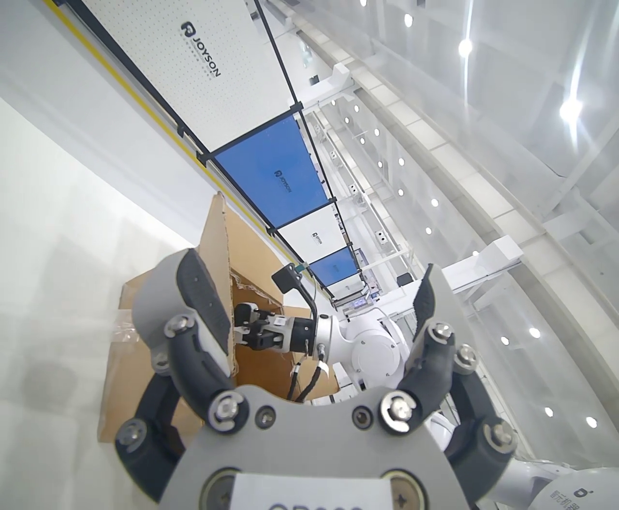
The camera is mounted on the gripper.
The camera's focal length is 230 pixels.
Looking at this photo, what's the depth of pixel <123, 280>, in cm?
39 centimetres
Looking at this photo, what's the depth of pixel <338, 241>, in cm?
427 centimetres
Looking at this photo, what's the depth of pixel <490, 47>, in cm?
608 centimetres
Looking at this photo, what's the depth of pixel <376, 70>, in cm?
984 centimetres
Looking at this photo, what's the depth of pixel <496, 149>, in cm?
719 centimetres
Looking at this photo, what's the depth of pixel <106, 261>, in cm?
37 centimetres
